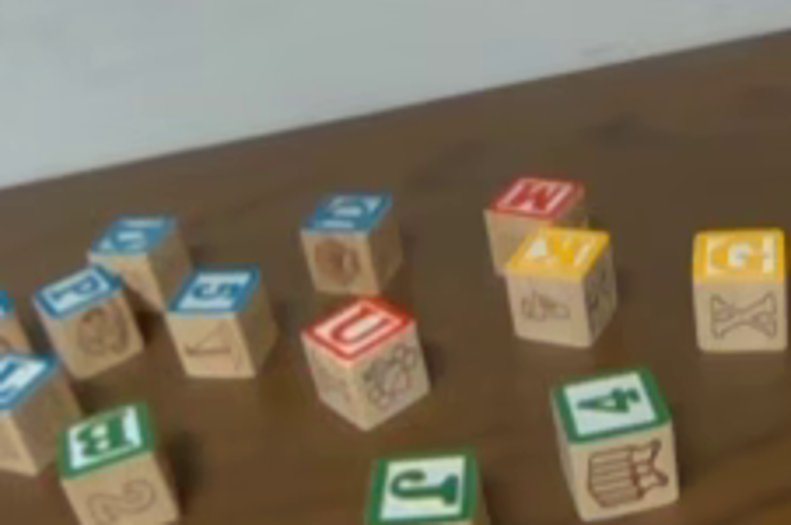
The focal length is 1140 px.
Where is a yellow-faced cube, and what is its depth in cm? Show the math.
Position in the image: (561, 260)
Edge pixels: (560, 229), (560, 344)
Size in the image = 344 − 229 = 115 px
Actual size ≈ 4.2 cm
Distance = focal length × actual size / size in the image = 1140 × 4.2 / 115 = 41.6 cm
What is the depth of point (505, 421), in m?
0.381
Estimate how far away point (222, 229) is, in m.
0.543
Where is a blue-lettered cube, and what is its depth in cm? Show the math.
Position in the image: (96, 341)
Edge pixels: (72, 278), (107, 365)
Size in the image = √((107 − 72)² + (365 − 278)²) = 94 px
Actual size ≈ 3.8 cm
Distance = focal length × actual size / size in the image = 1140 × 3.8 / 94 = 46.1 cm
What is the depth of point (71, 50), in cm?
60.1
